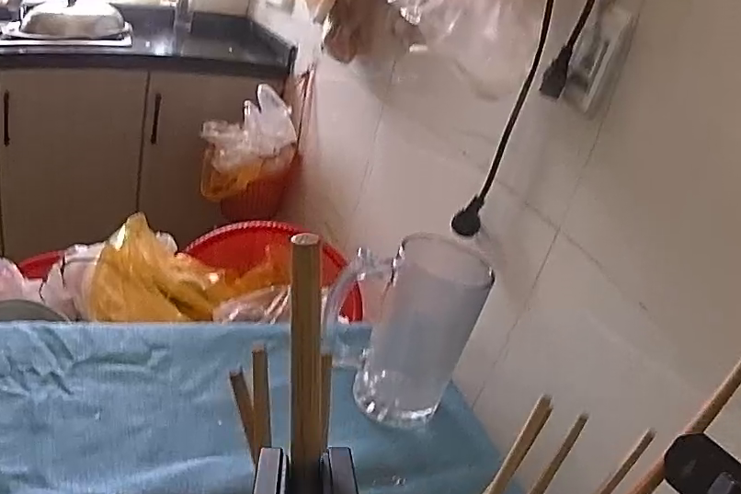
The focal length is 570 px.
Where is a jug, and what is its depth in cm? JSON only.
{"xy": [439, 284], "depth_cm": 41.2}
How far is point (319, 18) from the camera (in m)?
0.866
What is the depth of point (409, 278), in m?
0.423
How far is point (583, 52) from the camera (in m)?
0.477
